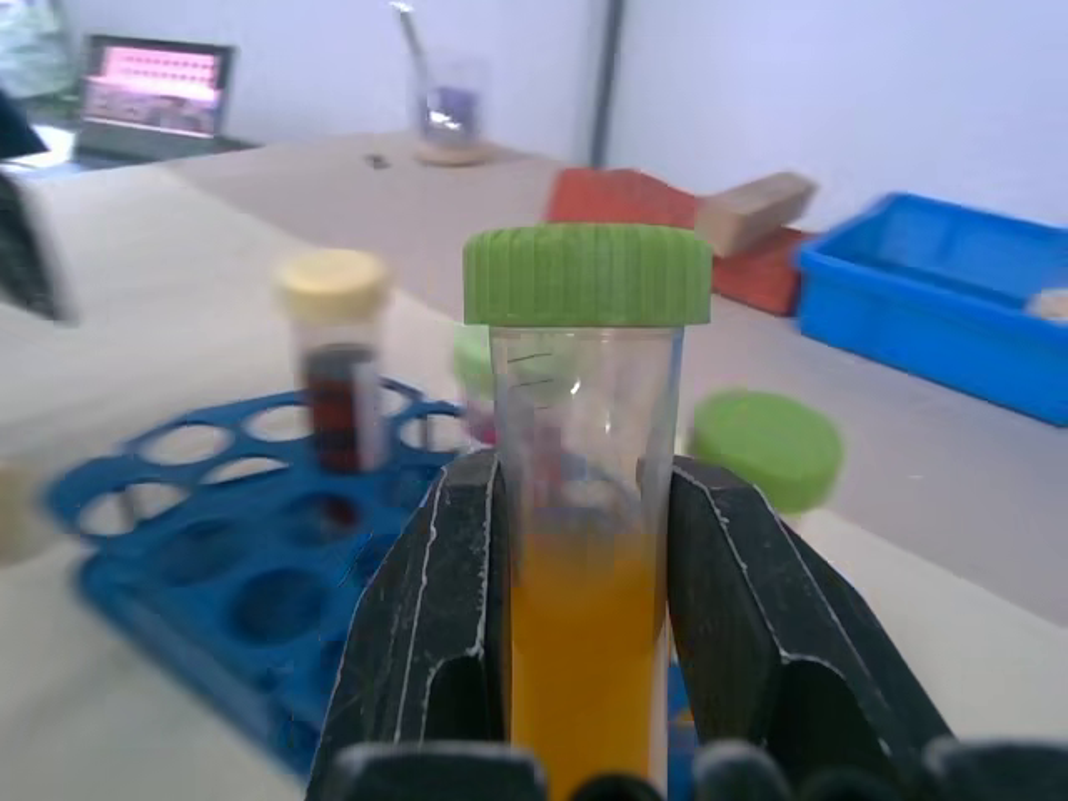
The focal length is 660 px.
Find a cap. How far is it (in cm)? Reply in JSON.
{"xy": [554, 274], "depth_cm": 7.6}
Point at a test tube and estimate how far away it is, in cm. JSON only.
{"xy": [336, 291], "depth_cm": 20.1}
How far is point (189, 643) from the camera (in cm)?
19.4
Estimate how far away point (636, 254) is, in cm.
7.5
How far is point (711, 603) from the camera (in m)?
0.074
